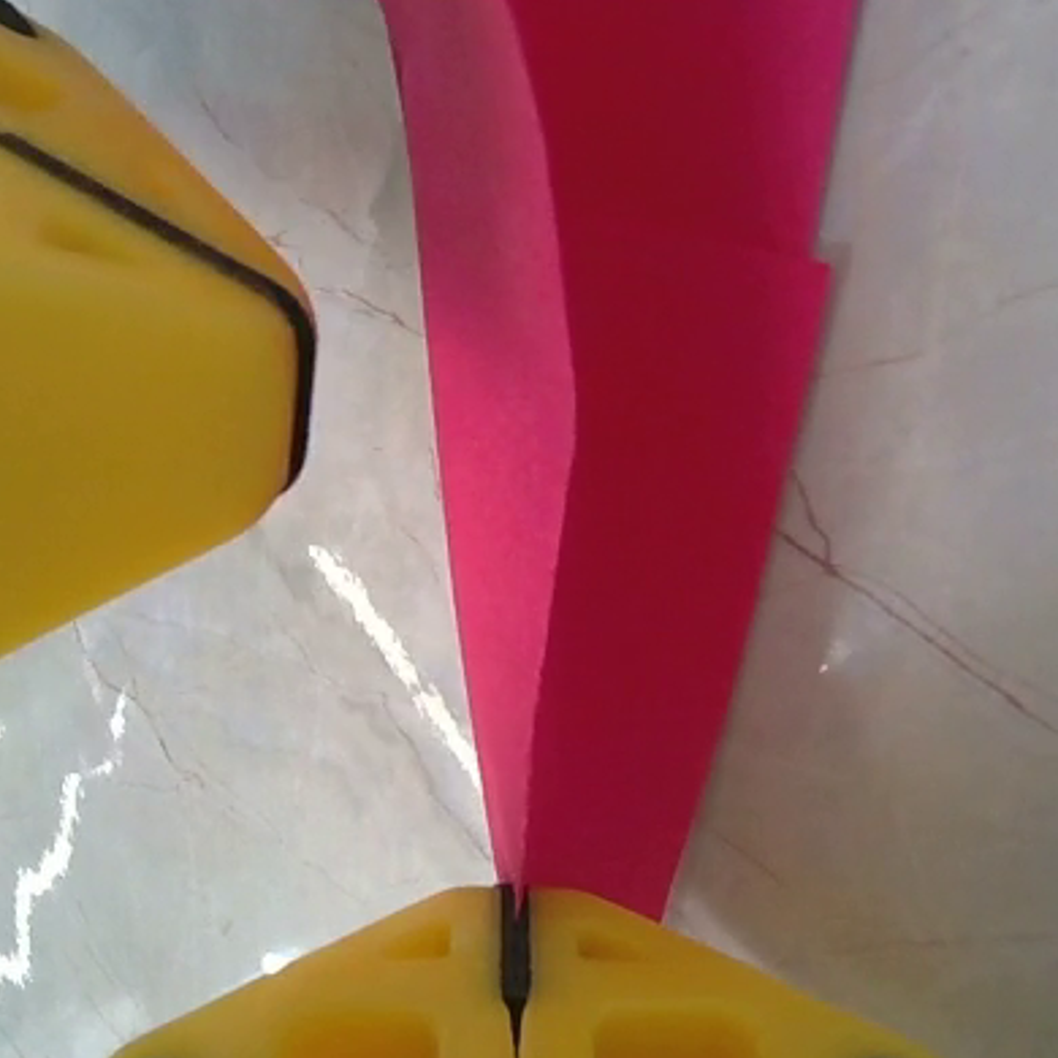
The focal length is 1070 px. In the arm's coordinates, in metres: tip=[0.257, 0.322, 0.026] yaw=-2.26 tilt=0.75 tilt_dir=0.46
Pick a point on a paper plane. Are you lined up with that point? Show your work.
Paper plane: pixel (657, 438)
Going straight down, the gripper lands at: (584, 908)
Offset right in the image: about 0.008 m
Offset up in the image: about 0.044 m
Image right, in the arm's axes = (cos(yaw), sin(yaw)) = (cos(-2.26), sin(-2.26)) = (-0.636, -0.772)
Image up, in the arm's axes = (-sin(yaw), cos(yaw)) = (0.772, -0.636)
Move = offset right * image right + offset up * image up = 0.008 * (-0.636, -0.772) + 0.044 * (0.772, -0.636) = (0.029, -0.034) m
Goal = tip + move = (0.257, 0.322) + (0.029, -0.034) = (0.286, 0.288) m
Distance to move = sqrt(0.029^2 + (-0.034)^2) = 0.045 m
Lined up (within 0.02 m)? 0.045 >= 0.02, so no
